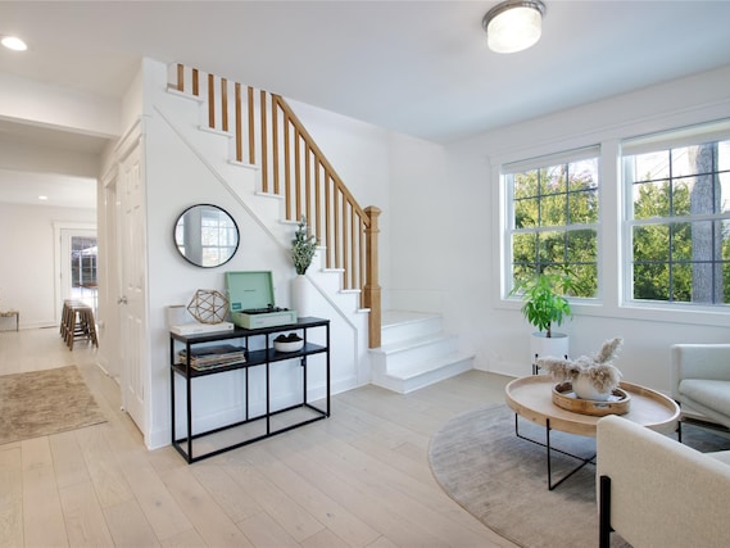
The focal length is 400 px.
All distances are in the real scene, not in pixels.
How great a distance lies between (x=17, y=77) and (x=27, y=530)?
2873 millimetres

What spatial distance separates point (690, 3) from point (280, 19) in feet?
7.38

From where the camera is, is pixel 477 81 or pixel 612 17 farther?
pixel 477 81

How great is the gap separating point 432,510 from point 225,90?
309 cm

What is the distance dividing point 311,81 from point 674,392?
131 inches

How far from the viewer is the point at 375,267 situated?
13.1 ft

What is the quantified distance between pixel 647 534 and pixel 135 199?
3.29 meters

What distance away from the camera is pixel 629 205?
3517 mm

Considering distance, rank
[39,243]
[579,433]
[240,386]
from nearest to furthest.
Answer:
[579,433] → [240,386] → [39,243]

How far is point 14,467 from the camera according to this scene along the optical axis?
240cm

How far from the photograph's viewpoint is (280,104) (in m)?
3.40

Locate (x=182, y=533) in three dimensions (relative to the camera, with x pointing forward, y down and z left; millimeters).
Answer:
(1787, 1148, 806)

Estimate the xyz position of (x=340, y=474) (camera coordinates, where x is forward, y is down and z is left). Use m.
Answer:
(2.28, 1.13, 0.14)

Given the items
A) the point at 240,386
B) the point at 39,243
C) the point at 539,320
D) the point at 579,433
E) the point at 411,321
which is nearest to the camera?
the point at 579,433

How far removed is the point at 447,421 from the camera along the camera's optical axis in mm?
2991

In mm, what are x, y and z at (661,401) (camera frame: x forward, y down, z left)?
(2220, 704, -1643)

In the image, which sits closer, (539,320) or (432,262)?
(539,320)

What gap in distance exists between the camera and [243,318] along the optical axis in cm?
276

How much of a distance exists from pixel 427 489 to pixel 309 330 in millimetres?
1736

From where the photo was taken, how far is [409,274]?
529 centimetres

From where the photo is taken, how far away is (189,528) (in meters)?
1.82

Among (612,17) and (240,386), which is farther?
(240,386)

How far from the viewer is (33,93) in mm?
2888
